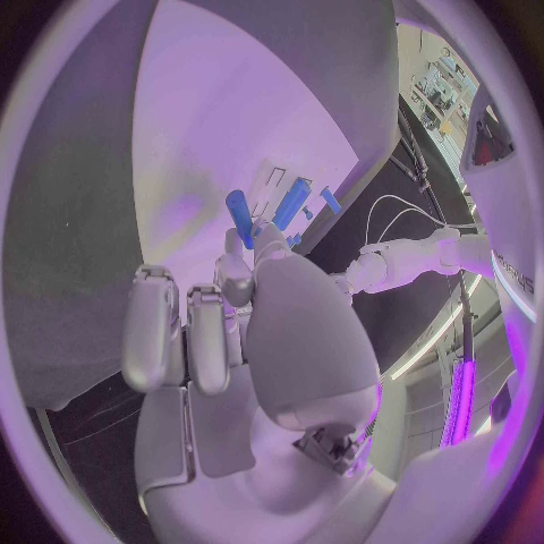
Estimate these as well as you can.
Q1. i need the depth for the surface at (205, 105)
Answer in centimetres. No need to be exact. Leave out the unit.
A1. 7

Q2. distance from camera to the blue block at (290, 203) in centimetres? No need to be exact. Leave out the unit.
A2. 18

Q3. Using depth, how far is the surface at (354, 254) from the blue block at (290, 203) in centimetres? No need to be exact. Leave out the unit.
A3. 72

